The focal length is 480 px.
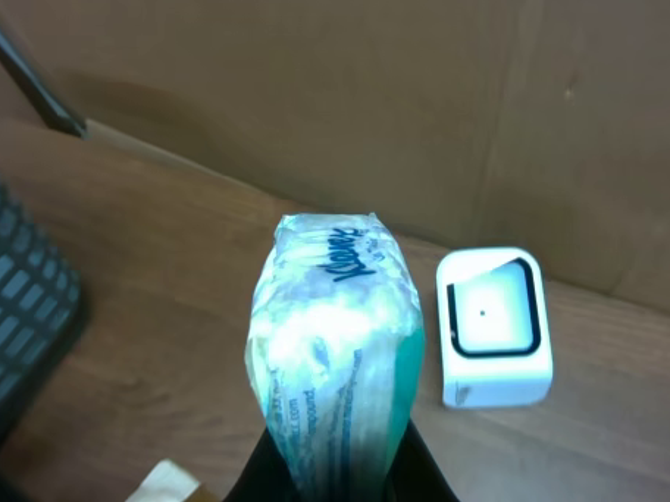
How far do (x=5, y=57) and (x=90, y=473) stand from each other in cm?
64.0

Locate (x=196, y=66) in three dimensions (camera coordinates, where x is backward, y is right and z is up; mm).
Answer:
(-512, -147, 196)

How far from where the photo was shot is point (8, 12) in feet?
2.060

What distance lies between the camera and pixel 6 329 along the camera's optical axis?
0.415 m

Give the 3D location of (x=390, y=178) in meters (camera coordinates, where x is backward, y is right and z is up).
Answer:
(-0.491, 0.057, 0.075)

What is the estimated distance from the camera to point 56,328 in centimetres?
47.0

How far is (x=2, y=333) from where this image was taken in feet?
1.351

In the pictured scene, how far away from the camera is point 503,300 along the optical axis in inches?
15.49

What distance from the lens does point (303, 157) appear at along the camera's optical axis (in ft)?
1.776

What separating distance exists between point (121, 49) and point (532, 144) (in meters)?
0.470

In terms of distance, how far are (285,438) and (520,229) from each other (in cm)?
42.7

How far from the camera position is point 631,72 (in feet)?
0.941

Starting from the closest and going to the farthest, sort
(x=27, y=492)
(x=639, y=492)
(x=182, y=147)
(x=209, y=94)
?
1. (x=639, y=492)
2. (x=27, y=492)
3. (x=209, y=94)
4. (x=182, y=147)

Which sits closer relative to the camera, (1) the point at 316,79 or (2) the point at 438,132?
(2) the point at 438,132

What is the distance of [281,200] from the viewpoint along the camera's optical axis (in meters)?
0.590

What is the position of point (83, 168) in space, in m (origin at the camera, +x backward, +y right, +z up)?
(-0.671, -0.347, 0.115)

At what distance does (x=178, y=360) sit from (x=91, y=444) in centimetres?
10.3

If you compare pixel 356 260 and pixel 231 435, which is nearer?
pixel 356 260

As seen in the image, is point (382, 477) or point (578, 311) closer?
point (382, 477)

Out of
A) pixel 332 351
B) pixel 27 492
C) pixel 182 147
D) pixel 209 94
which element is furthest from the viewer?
pixel 182 147

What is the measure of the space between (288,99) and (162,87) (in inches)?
7.60

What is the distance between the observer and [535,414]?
1.338 feet

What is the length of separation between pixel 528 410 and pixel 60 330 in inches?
17.65
